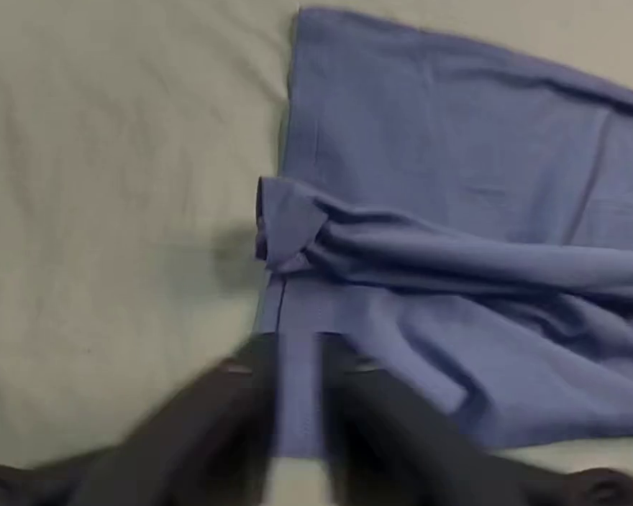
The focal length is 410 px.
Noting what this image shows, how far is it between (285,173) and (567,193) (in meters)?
0.185

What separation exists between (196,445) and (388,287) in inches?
5.44

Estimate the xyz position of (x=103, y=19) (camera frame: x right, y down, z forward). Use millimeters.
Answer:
(-173, -179, 258)

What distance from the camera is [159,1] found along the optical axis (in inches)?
10.84

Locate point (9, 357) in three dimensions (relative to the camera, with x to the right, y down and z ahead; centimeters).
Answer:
(-14.1, 5.8, 15.5)

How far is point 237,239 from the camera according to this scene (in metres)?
0.198

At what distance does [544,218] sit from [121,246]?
23.8 centimetres

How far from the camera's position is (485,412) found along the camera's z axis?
6.82 inches

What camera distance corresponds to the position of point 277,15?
0.281 metres

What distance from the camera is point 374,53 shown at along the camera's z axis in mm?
270

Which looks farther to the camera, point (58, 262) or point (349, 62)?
point (349, 62)

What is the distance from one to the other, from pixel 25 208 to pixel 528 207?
29.1 cm

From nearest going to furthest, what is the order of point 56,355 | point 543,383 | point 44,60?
1. point 56,355
2. point 543,383
3. point 44,60

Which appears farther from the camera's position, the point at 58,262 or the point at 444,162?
the point at 444,162

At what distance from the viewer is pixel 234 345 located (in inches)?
6.95

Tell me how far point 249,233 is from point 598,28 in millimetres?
480

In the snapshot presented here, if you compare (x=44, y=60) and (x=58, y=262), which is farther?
(x=44, y=60)

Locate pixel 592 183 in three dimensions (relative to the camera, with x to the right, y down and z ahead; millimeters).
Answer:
(196, -39, 245)

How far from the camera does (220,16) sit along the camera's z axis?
0.272 metres

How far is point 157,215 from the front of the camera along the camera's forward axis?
197 millimetres

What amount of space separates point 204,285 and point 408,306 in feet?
0.314

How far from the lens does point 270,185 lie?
0.161 meters

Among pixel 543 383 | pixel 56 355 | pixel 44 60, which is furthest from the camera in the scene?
pixel 44 60
